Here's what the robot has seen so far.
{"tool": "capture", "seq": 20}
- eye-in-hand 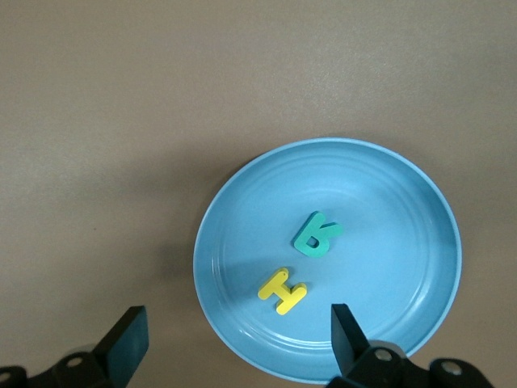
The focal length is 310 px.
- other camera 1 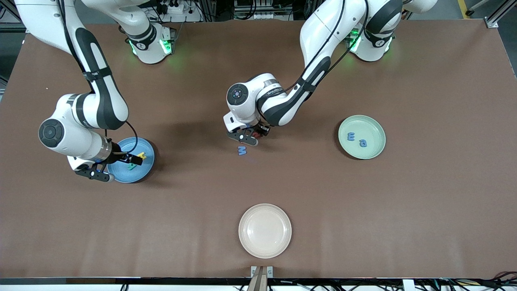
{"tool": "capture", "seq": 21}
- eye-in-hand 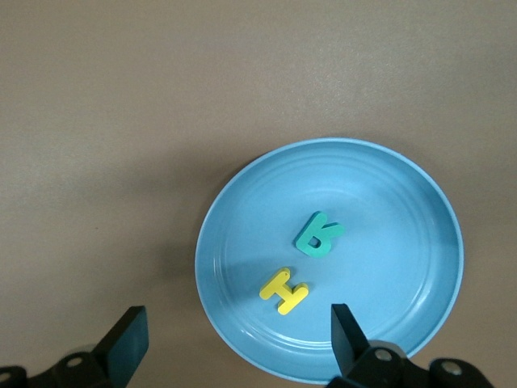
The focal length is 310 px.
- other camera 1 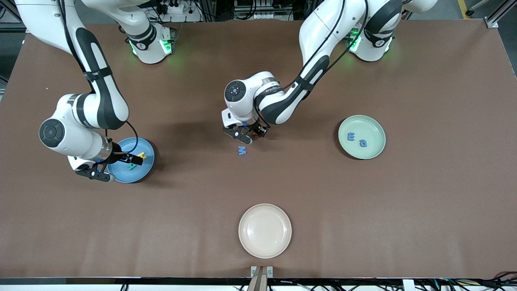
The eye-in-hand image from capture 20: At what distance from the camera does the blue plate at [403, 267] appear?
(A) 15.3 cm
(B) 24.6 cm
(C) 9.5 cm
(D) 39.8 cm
(B)

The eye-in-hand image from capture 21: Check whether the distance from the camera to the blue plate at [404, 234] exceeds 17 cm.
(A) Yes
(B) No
(A)

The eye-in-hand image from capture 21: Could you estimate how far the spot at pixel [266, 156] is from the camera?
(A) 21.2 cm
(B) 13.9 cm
(A)

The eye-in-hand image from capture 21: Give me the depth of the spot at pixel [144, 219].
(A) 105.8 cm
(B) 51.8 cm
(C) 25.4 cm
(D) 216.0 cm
(C)

